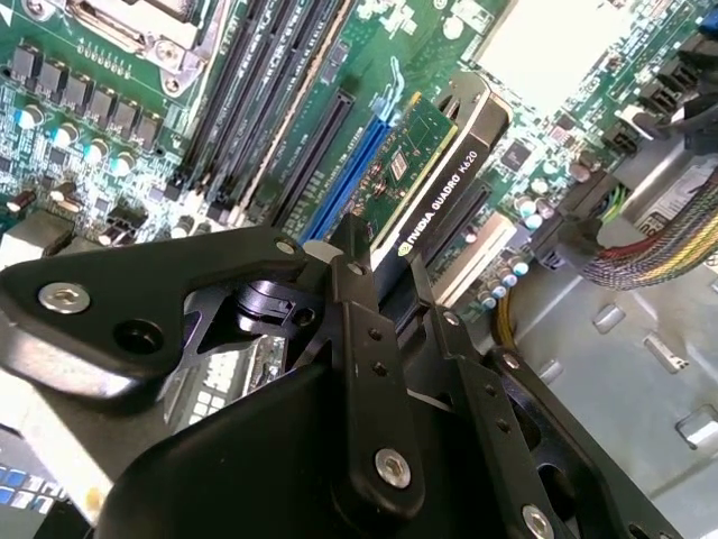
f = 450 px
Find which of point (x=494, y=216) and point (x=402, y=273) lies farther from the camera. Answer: Point (x=494, y=216).
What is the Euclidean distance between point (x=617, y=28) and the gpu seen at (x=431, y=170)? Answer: 5.4 inches.
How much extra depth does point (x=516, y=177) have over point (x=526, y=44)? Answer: 1.4 inches.
